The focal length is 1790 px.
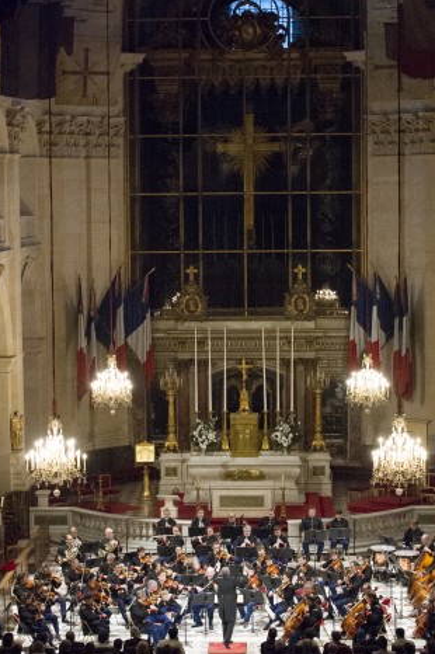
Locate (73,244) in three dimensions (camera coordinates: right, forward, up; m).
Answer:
(-3.39, 42.16, 1.93)

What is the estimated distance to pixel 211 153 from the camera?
43404 mm

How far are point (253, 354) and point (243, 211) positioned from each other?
3.67 metres

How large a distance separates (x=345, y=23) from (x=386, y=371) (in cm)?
836

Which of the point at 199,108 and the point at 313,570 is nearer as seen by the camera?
the point at 313,570

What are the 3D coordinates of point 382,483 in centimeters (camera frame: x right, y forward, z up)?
(358, 3876, -340)

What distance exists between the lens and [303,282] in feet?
138

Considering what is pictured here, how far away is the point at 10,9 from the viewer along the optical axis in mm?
28031

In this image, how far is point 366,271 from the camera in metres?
42.5

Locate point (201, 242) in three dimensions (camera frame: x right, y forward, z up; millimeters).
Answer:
(-392, 43408, 2060)

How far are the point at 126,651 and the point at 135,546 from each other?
397 inches

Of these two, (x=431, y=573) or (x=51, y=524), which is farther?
(x=51, y=524)

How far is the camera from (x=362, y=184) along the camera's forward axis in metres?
42.8

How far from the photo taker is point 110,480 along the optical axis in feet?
133

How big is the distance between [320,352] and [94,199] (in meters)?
6.47

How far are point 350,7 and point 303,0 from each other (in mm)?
1132

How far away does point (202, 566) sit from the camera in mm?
32103

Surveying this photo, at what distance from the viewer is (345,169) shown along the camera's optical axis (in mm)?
43234

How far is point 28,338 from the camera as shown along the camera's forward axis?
4079 centimetres

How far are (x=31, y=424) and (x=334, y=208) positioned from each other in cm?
904

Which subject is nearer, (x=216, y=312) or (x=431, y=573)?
(x=431, y=573)
